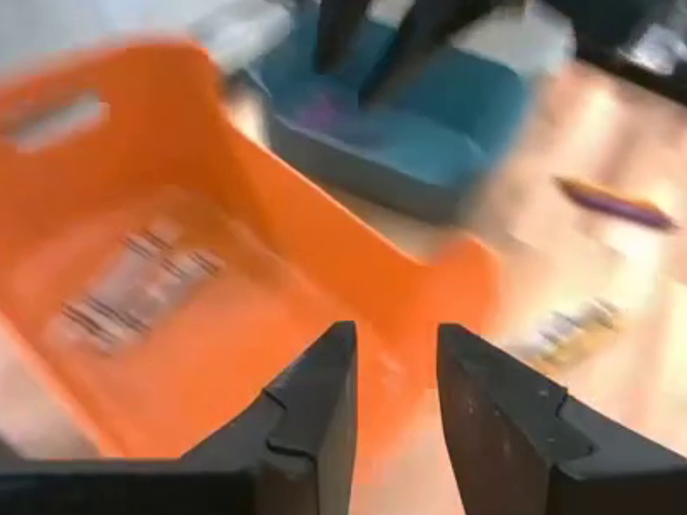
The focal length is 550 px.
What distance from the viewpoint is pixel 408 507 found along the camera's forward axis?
302mm

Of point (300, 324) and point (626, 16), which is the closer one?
point (626, 16)

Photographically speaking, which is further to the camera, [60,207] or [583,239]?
[583,239]

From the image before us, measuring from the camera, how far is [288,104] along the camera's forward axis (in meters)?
0.488

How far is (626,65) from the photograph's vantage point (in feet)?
2.029

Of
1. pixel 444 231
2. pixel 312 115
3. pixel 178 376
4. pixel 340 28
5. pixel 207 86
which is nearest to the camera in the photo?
pixel 340 28

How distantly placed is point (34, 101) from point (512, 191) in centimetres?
36.3

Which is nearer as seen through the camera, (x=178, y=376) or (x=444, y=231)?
(x=178, y=376)

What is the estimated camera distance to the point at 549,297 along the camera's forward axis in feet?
1.343

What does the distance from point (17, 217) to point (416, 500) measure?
288 mm

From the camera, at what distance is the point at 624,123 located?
0.569 m

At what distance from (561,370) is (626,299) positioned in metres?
0.095

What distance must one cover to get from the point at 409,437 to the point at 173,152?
247mm

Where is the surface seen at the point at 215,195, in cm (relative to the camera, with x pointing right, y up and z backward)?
(-9.3, 4.6, -40.5)

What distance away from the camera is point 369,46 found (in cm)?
48.8

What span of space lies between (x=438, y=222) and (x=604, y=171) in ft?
0.647

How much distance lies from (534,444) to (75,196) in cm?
36.3

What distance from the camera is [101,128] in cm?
34.9

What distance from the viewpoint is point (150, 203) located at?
401mm

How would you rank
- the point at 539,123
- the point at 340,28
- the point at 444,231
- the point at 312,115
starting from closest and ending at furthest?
the point at 340,28 → the point at 444,231 → the point at 312,115 → the point at 539,123

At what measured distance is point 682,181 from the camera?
0.522 meters

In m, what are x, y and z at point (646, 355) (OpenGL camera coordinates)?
(0.215, -0.070, -0.388)

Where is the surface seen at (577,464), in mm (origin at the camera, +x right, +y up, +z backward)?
(24, -21, -57)
